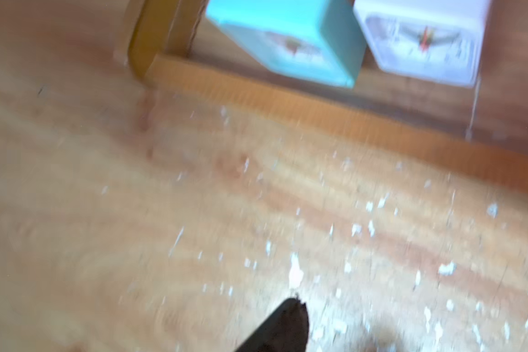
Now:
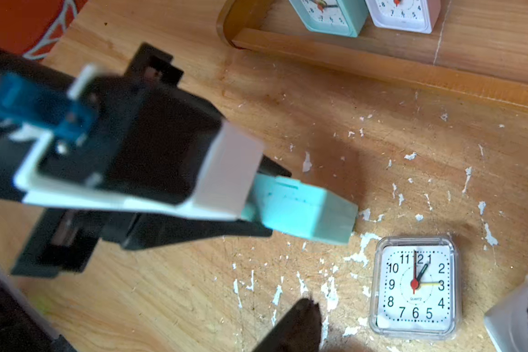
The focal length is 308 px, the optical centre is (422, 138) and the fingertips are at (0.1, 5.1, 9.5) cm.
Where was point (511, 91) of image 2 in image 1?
out of view
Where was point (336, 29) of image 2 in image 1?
[317, 73]
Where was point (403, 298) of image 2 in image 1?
out of view
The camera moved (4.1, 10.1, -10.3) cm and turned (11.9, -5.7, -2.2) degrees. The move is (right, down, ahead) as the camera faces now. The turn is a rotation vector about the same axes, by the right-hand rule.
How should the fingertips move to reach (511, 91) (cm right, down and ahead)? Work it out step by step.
In image 1: out of view, so can't triangulate
Depth ≈ 24.8 cm
Right of the camera ≈ 7.2 cm
Down from the camera ≈ -3.6 cm
From the fingertips = (right, down, depth) - fingertips = (7.2, -3.6, 24.8) - (0.1, 5.1, 9.5) = (7.1, -8.7, 15.3) cm
Would closing now pinch that exact spot? no
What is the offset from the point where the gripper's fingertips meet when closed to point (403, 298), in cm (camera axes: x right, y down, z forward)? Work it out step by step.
In image 1: out of view, so can't triangulate
Depth ≈ 21.7 cm
Right of the camera ≈ -1.3 cm
Down from the camera ≈ 10.5 cm
From the fingertips = (right, down, depth) - fingertips = (-1.3, 10.5, 21.7) - (0.1, 5.1, 9.5) = (-1.4, 5.4, 12.2) cm
Would closing now pinch that exact spot? no
